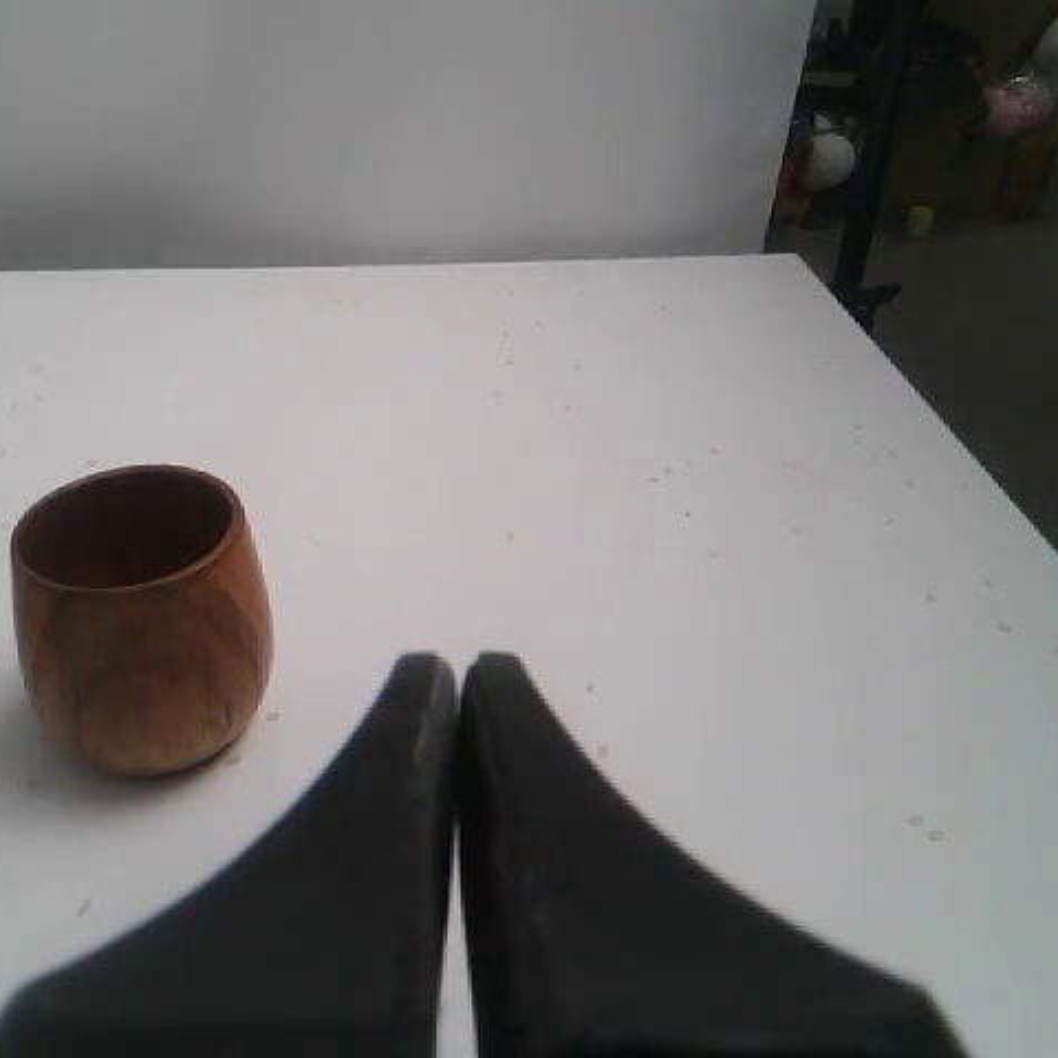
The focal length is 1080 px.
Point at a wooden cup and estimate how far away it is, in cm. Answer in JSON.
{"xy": [146, 624], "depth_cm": 31.0}
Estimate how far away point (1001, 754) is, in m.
0.352
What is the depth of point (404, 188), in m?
0.689
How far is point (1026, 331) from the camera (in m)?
2.086
